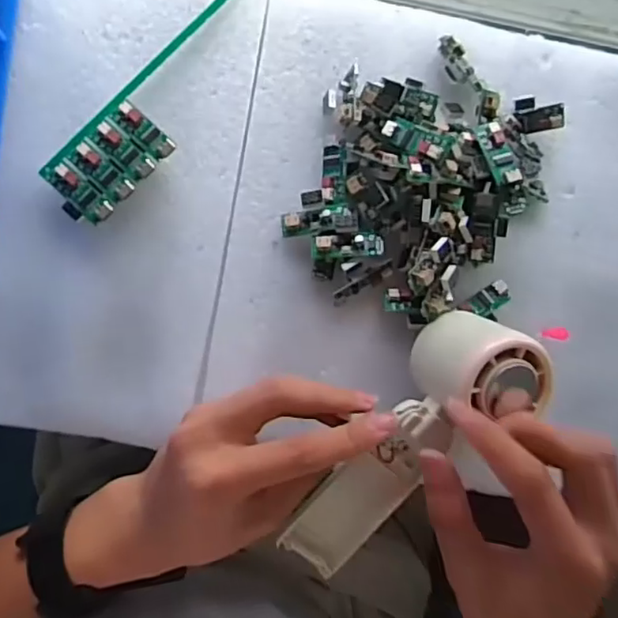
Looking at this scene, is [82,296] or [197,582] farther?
[197,582]

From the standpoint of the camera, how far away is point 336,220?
339 mm

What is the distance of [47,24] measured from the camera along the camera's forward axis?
34.4cm

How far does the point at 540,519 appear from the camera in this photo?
0.264 metres

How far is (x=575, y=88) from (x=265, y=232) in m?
0.213

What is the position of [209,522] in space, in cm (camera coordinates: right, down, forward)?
(-4.5, 9.7, 27.9)

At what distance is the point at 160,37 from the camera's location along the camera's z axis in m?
0.350

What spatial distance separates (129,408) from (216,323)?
0.226 feet

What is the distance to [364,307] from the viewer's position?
0.353 meters

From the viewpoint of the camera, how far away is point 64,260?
0.341m

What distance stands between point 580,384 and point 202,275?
0.233 meters

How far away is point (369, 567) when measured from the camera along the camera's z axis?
1.630 ft

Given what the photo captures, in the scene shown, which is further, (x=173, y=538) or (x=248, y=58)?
(x=248, y=58)

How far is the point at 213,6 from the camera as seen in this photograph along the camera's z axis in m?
0.347

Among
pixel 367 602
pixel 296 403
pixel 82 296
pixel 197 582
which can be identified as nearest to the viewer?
pixel 296 403

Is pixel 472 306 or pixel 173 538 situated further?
pixel 472 306

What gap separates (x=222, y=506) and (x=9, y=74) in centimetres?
25.7

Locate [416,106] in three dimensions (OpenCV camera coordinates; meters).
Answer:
(0.061, -0.114, 0.348)

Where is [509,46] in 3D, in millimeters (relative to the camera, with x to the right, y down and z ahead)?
(121, -159, 373)

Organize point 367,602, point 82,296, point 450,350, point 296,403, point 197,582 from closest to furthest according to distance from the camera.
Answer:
point 296,403
point 450,350
point 82,296
point 197,582
point 367,602

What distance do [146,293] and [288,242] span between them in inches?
3.35

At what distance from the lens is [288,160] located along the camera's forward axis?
0.354m
